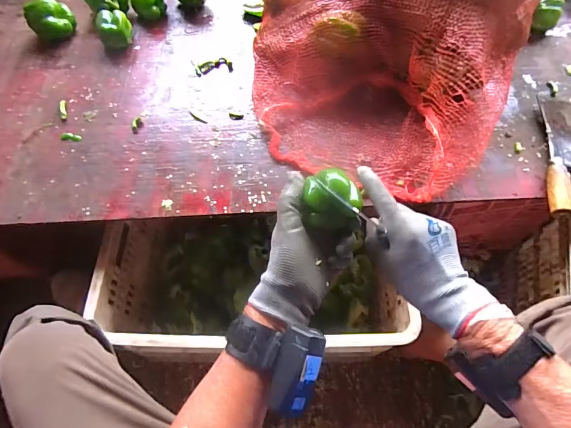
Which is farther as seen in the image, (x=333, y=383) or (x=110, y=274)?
(x=333, y=383)

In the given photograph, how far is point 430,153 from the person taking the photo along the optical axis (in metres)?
0.642

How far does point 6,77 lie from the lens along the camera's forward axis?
2.454 feet

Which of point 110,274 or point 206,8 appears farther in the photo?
point 206,8

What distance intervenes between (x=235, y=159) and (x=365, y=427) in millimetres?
585

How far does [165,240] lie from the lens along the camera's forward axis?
32.98 inches

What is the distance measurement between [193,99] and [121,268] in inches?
13.72

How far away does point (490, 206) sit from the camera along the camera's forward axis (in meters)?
0.633

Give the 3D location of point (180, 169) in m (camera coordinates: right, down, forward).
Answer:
(-0.179, -0.078, 0.644)

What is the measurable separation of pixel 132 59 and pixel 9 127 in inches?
10.40

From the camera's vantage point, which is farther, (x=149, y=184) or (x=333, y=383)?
(x=333, y=383)

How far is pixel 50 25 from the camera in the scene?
29.07 inches

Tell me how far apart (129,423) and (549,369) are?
1.413 ft

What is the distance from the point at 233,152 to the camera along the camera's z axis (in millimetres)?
660

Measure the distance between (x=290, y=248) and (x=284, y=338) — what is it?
79 mm

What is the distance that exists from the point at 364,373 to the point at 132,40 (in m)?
0.854

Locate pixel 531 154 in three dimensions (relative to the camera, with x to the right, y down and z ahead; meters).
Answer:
(0.415, -0.103, 0.643)

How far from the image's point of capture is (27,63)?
0.771m

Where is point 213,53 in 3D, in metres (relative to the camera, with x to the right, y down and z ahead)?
(-0.150, -0.335, 0.765)

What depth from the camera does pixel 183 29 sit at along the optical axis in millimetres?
811

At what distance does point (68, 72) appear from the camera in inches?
30.15

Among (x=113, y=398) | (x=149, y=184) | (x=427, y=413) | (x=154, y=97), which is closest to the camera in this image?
(x=113, y=398)

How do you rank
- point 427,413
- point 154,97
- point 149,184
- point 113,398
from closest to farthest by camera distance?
1. point 113,398
2. point 149,184
3. point 154,97
4. point 427,413
